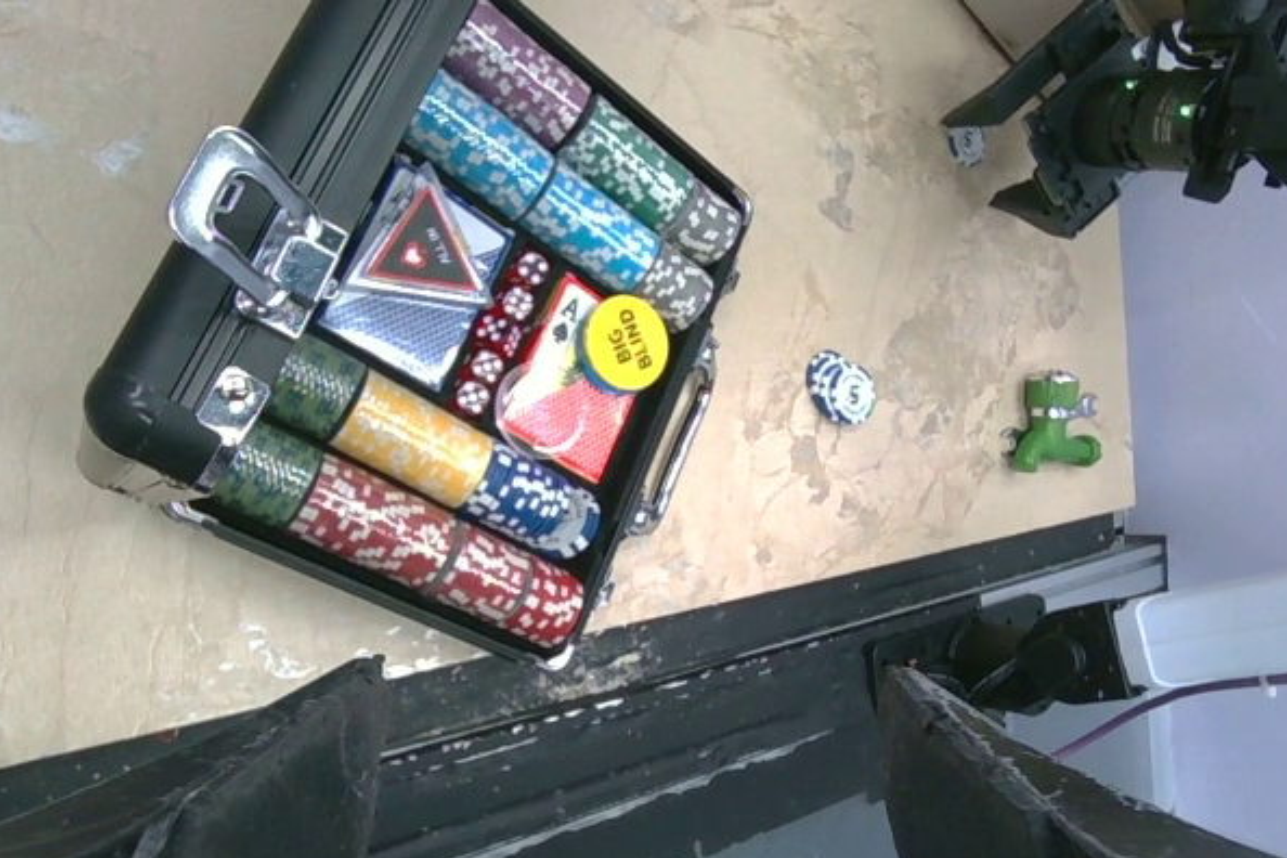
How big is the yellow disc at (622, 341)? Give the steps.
Actual size ~ 5.0 cm
Opposite edges: (622, 295), (622, 391)
Apparent size = 391 - 295 = 96 px
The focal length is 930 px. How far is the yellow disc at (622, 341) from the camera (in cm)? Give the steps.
Distance = focal length * actual size / apparent size = 930 * 5.0 / 96 = 48.4 cm
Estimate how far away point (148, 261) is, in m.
0.399
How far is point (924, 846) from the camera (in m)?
0.119
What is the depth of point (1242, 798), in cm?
83.7
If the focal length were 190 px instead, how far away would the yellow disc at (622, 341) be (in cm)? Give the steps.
Distance = focal length * actual size / apparent size = 190 * 5.0 / 96 = 9.9 cm
